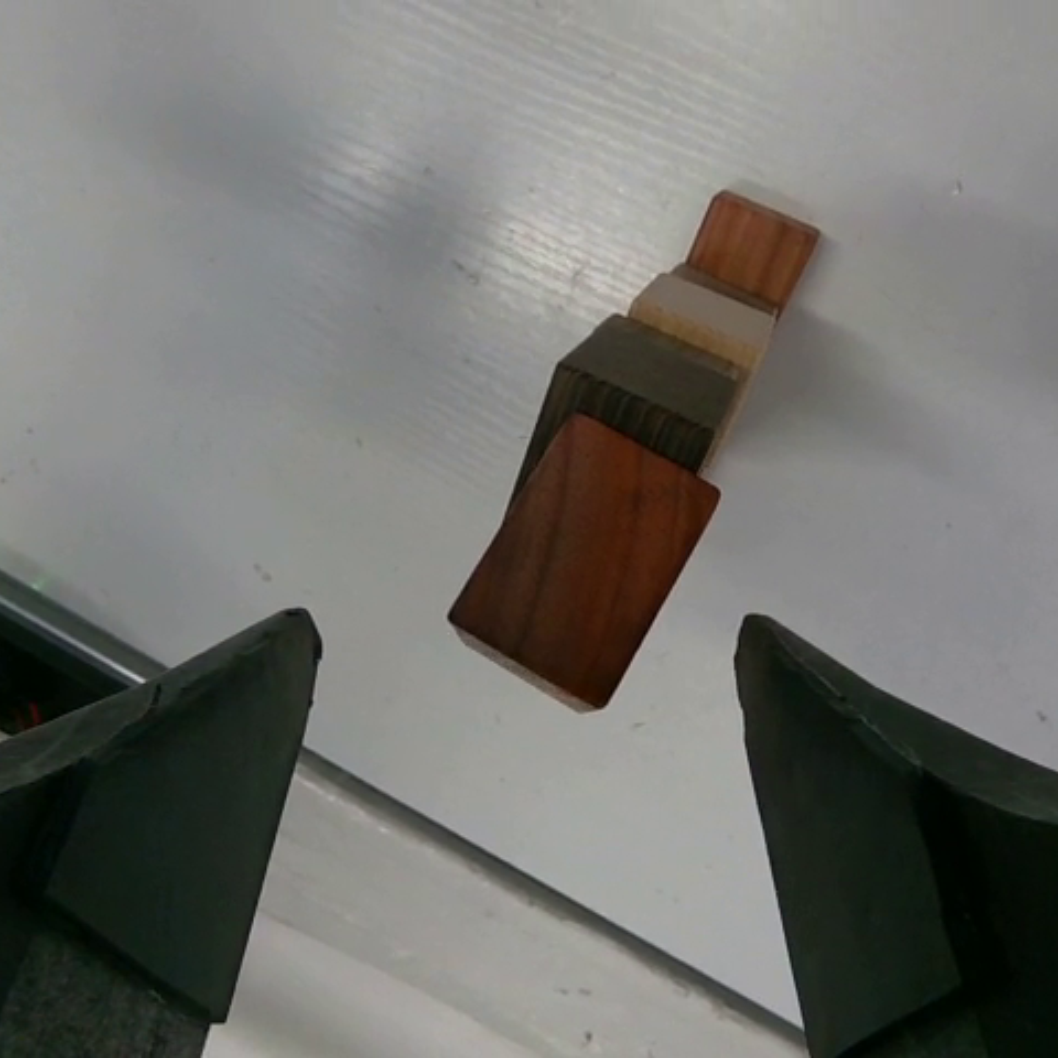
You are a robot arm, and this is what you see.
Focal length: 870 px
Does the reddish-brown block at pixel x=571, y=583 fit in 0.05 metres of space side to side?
Yes
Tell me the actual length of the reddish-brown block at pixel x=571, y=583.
Approx. 0.043 metres
